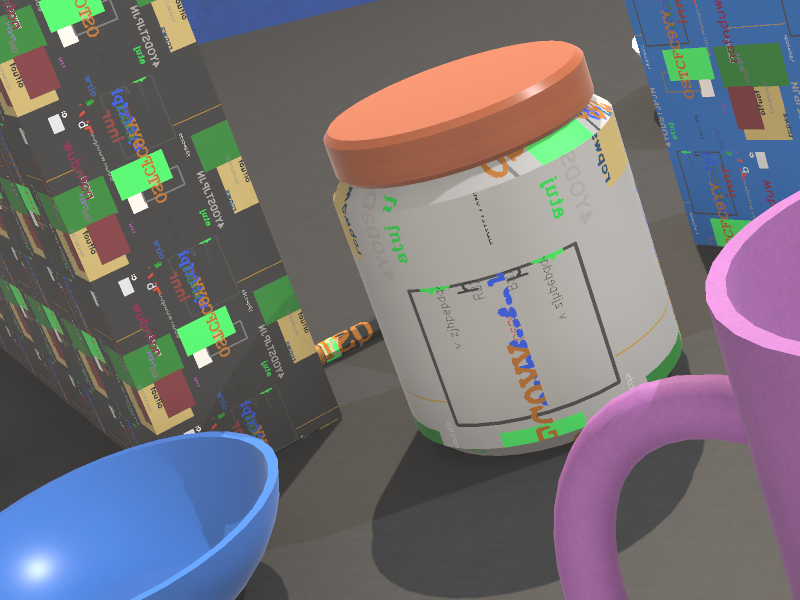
Q: Less than 0.3 m from the camera: is that where the spot at pixel <138, 397> is? Answer in JSON.
A: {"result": false}
Q: Of the jar seen at <503, 247> and the spot at pixel <326, 3>, which one is farther from the camera? Answer in JSON.
A: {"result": "spot at pixel <326, 3>"}
Q: Do you think the spot at pixel <780, 530> or the spot at pixel <409, 173> is closer to the camera? Answer in JSON.
A: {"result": "spot at pixel <780, 530>"}
Q: For this image, is the spot at pixel <547, 502> less than 0.2 m away from the camera? Answer in JSON.
A: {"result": false}
